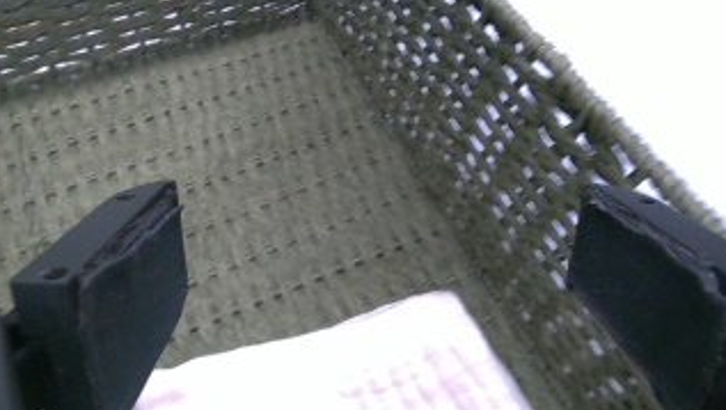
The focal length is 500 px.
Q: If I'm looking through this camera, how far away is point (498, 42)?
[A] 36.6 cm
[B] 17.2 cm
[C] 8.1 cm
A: [B]
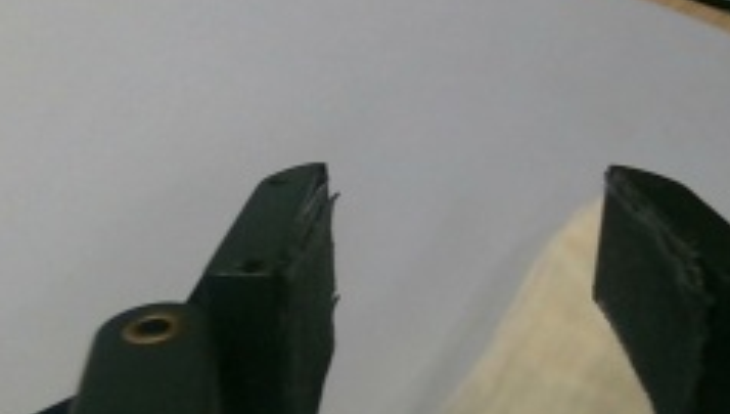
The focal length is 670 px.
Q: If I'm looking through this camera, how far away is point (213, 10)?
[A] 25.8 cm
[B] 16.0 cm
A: [A]
